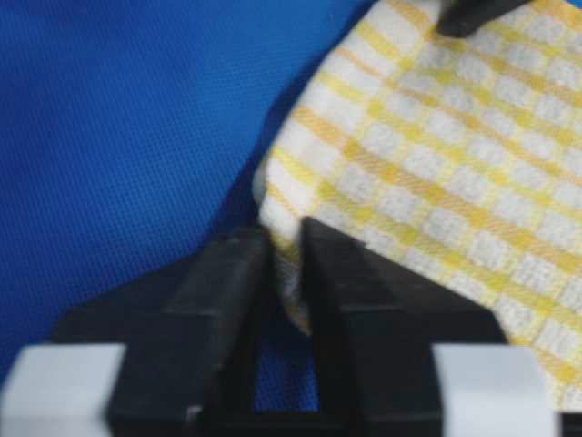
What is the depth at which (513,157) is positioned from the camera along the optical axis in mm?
158

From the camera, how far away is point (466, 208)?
152mm

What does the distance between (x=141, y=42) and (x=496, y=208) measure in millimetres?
107

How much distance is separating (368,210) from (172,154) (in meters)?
0.05

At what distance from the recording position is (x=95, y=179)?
0.494 ft

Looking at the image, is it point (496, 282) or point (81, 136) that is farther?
point (81, 136)

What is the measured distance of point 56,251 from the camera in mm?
145

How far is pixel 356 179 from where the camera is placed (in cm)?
15.4

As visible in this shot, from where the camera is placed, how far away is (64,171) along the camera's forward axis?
0.15 meters

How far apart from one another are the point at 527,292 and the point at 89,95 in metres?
0.12

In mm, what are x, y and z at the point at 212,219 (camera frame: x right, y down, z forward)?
(-18, 1, 150)

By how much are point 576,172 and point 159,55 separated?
0.12 metres

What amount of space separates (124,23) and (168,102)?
0.03 m

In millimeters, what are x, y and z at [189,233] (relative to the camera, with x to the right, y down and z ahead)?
(-23, 5, 149)

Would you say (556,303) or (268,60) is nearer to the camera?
(556,303)

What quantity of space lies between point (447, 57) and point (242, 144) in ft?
0.22

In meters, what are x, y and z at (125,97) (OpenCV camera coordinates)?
(-0.042, -0.032, 0.157)

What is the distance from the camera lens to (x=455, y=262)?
12.2 centimetres

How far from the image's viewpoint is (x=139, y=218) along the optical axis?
149mm

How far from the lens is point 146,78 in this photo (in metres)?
0.16

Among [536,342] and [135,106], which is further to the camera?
[135,106]
